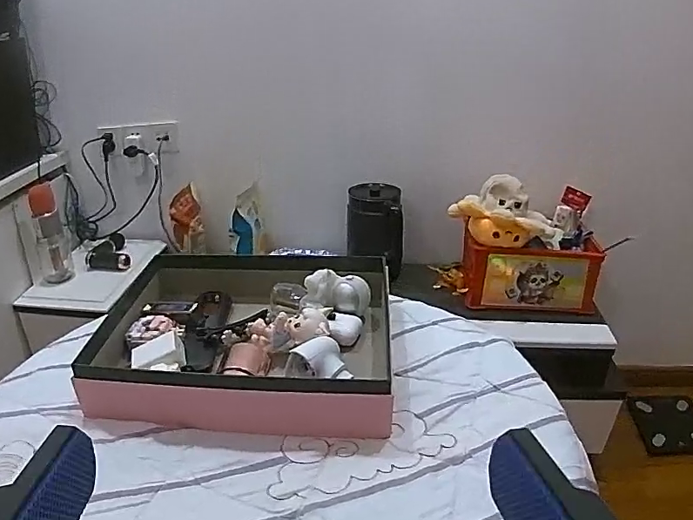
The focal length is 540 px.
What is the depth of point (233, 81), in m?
1.30
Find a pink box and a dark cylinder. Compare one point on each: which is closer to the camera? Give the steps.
Pink box: at (271, 406), depth ≈ 42.9 cm
Dark cylinder: at (373, 205), depth ≈ 123.2 cm
Compare the depths: 42.9 < 123.2
Answer: pink box
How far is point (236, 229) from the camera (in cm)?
130.8
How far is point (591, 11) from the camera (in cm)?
103.1
